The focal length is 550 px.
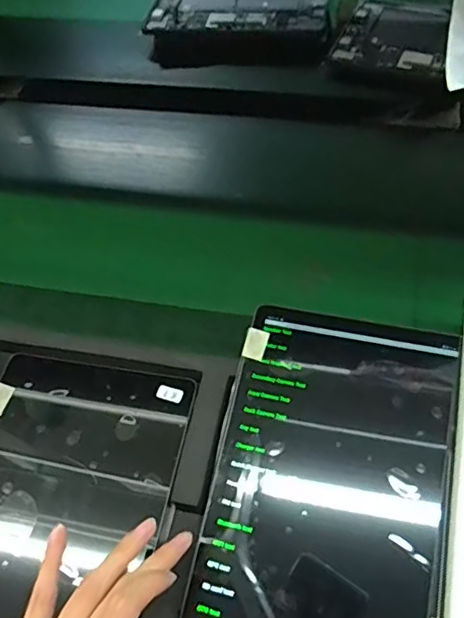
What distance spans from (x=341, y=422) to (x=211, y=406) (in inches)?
3.87

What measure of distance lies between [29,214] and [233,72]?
1.134 ft

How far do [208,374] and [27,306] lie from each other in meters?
0.202

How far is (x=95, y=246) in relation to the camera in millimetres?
600

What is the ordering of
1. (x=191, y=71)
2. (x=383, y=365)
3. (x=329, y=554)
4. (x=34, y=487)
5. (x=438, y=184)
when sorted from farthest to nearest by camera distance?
1. (x=34, y=487)
2. (x=191, y=71)
3. (x=438, y=184)
4. (x=383, y=365)
5. (x=329, y=554)

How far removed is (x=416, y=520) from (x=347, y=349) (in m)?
0.129

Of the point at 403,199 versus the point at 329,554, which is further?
the point at 403,199

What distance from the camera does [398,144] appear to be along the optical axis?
0.659 meters

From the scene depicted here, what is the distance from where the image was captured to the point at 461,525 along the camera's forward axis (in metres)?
0.344

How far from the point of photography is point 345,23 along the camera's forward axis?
74.6 cm

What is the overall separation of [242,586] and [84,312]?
27.4 cm

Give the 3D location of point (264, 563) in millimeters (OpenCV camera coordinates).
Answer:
(21, 169, 372)

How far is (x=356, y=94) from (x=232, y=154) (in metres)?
0.175

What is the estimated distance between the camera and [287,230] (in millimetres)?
587

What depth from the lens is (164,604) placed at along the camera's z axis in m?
0.364

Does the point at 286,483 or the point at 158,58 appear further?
the point at 158,58

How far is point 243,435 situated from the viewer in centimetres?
41.0

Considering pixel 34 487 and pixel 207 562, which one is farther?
pixel 34 487

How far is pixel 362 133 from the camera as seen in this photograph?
67.0 centimetres

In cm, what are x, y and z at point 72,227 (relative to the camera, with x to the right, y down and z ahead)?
(-17.4, -8.9, 60.6)

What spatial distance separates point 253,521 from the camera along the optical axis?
1.258 ft

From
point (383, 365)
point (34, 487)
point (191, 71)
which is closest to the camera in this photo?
point (383, 365)

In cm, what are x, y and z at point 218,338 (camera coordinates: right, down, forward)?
(-1.2, 2.6, 50.4)
